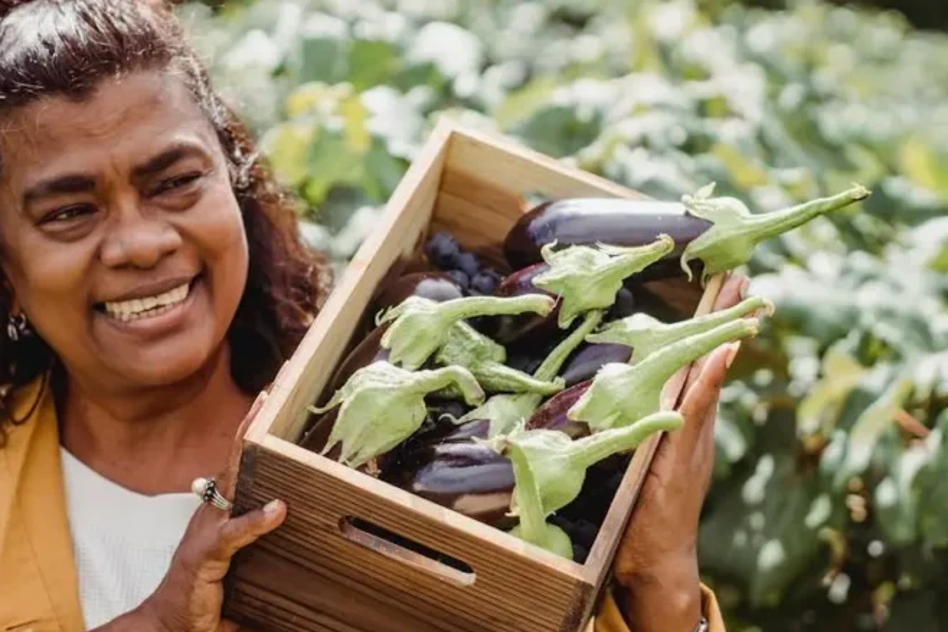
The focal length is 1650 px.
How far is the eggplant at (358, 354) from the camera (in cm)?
202.0
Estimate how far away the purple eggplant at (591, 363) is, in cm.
196.5
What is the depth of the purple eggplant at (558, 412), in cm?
189.4
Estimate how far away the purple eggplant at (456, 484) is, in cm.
184.7
